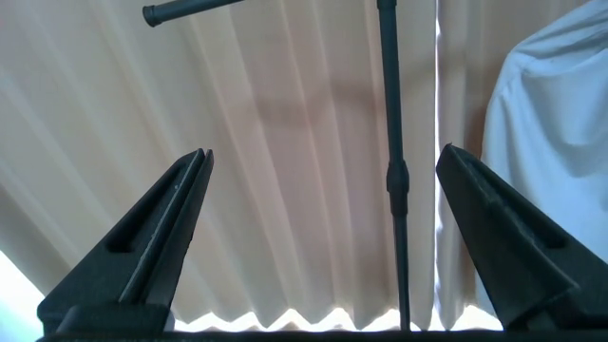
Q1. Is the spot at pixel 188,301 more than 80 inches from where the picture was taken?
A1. No.

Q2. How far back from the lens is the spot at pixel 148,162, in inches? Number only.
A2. 30.1

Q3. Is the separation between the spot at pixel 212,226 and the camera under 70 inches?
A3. Yes.

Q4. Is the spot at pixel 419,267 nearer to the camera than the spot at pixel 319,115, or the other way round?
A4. spot at pixel 319,115

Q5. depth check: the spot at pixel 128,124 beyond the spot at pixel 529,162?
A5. Yes.

